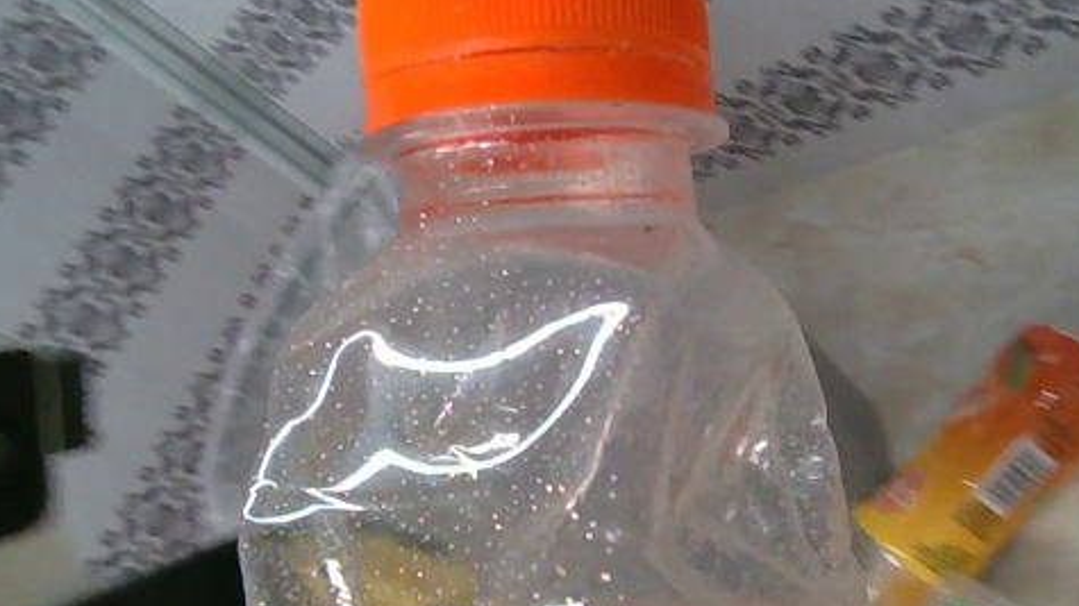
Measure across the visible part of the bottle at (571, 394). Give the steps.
Real span ≈ 4.7 cm
Opposite edges: (260, 457), (805, 348)
Span in pixels = √((805 - 260)² + (457 - 348)²) = 556 px
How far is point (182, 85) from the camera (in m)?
0.802
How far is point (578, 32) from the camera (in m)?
0.068
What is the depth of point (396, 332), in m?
0.068
